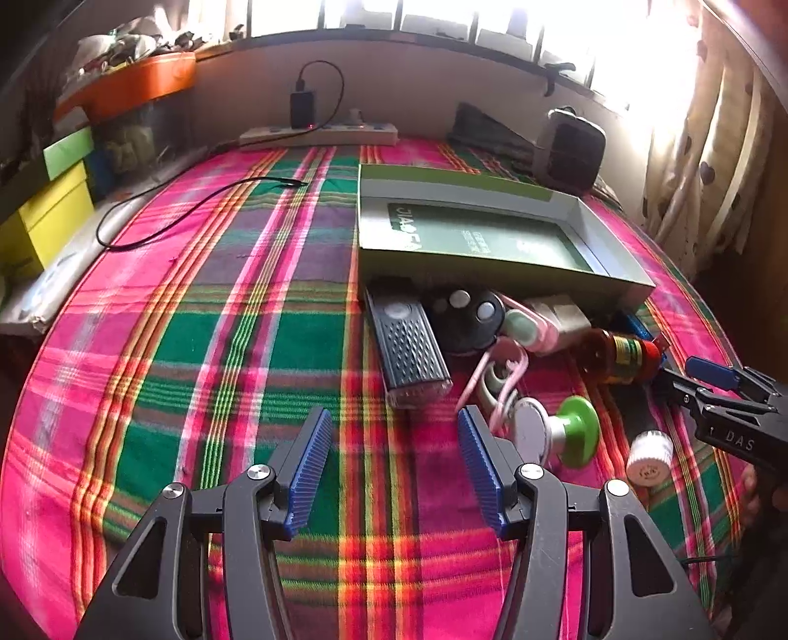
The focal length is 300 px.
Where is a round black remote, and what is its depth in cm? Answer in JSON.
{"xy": [466, 315], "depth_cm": 15.0}
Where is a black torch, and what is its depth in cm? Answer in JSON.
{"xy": [411, 350], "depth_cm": 12.8}
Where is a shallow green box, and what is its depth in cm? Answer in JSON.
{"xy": [493, 241], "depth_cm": 23.6}
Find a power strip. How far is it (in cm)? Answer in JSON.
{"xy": [320, 133], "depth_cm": 38.4}
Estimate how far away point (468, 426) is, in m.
0.101
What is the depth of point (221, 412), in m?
0.121
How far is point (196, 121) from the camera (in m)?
0.391
